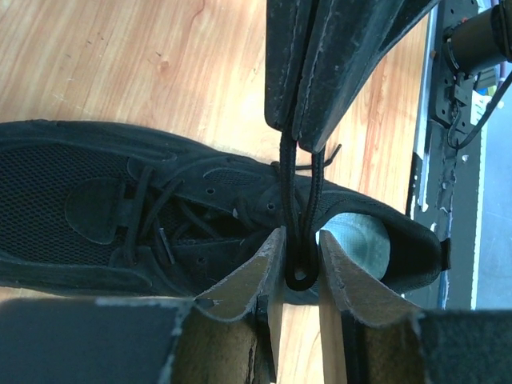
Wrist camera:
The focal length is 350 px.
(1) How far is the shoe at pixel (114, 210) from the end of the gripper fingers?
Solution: 3.4in
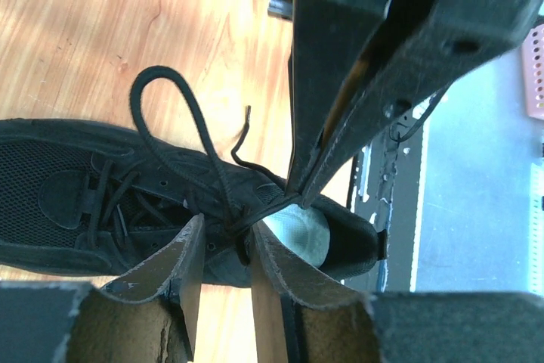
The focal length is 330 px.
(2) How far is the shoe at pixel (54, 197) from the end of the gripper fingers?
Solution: 3.5in
